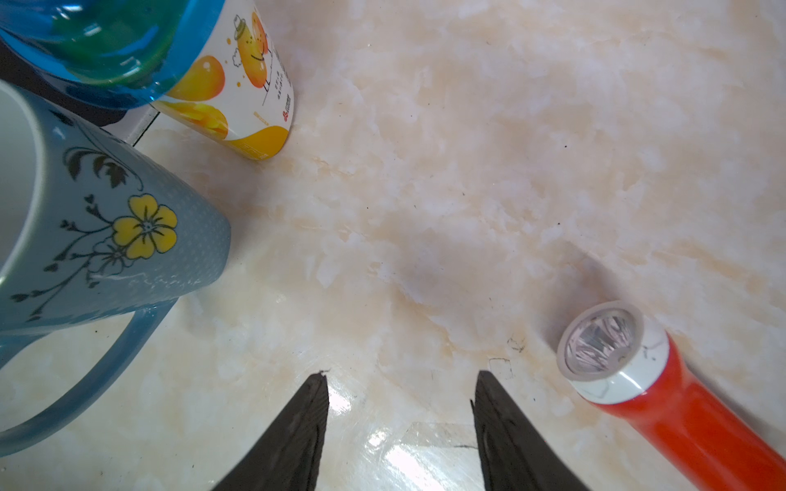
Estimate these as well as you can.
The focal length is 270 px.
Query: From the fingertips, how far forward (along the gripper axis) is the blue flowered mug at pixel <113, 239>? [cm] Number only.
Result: 2.4
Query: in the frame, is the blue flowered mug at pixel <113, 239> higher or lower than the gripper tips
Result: higher
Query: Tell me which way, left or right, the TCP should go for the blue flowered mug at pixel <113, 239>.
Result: left
